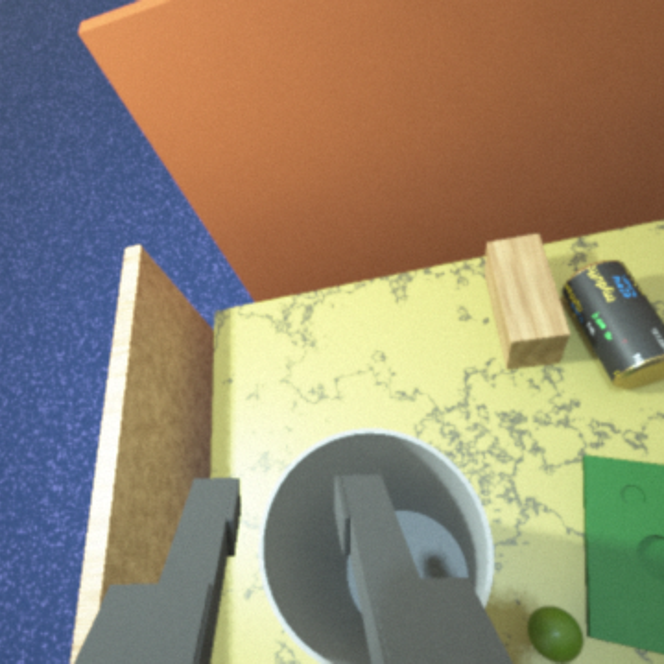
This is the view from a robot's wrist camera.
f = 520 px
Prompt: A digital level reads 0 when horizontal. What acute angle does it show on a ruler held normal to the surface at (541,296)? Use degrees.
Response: roughly 90°

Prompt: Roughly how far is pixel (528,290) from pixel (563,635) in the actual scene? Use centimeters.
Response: roughly 32 centimetres

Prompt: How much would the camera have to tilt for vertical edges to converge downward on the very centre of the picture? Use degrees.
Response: roughly 31°

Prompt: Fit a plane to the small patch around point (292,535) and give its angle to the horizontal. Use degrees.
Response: roughly 89°

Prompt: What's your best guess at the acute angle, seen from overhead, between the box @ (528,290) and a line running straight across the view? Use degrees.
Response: roughly 87°

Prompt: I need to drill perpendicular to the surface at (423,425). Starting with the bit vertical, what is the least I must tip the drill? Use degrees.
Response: roughly 0°

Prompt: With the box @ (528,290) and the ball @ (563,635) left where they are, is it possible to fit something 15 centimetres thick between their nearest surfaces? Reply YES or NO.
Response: YES

